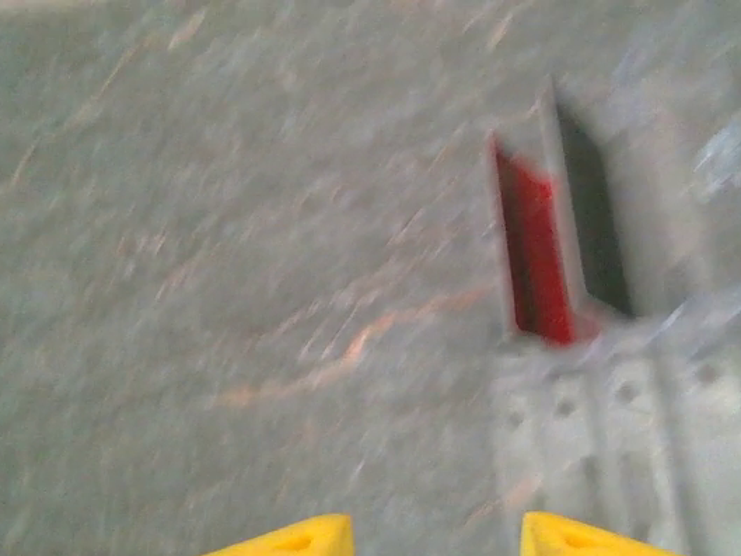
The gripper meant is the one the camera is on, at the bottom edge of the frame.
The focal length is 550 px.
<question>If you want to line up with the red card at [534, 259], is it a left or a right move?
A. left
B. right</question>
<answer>B.</answer>
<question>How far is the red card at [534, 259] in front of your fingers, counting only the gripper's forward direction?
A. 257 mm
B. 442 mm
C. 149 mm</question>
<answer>C.</answer>
